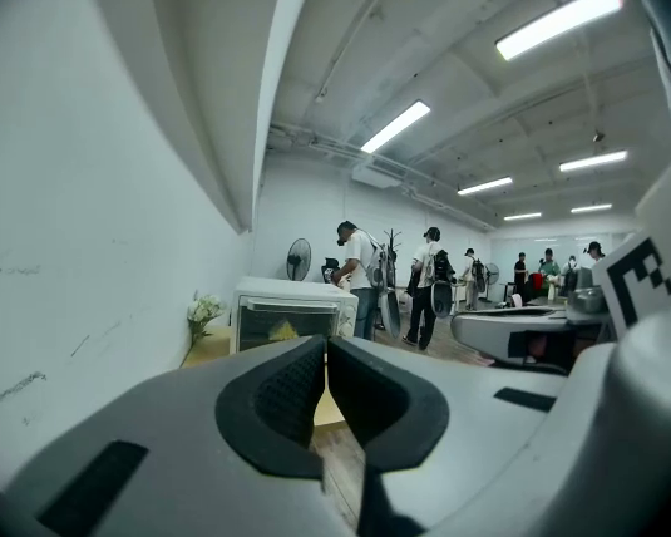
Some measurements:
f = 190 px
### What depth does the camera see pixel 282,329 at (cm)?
62.0 centimeters.

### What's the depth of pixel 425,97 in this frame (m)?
Somewhere near 1.726 meters.

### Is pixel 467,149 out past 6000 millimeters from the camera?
no

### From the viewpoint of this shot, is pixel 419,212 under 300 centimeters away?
no

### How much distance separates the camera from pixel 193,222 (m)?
It's roughly 0.515 meters from the lens.

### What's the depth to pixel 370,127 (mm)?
Close to 2434 millimeters.

